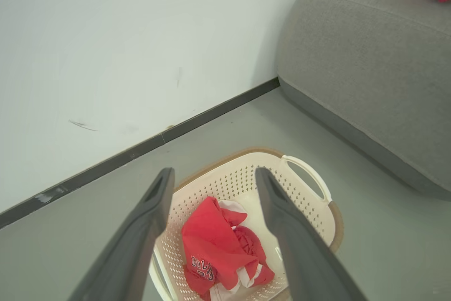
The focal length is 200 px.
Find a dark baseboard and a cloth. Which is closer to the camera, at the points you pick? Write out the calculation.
Dark baseboard: at (107, 166), depth ≈ 54.3 cm
Cloth: at (225, 255), depth ≈ 33.7 cm
Compare the depths: 33.7 < 54.3
Answer: cloth
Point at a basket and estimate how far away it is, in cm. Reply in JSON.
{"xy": [224, 181], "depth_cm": 40.5}
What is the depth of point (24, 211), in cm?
46.9
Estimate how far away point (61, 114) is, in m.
0.406
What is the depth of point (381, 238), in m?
0.426
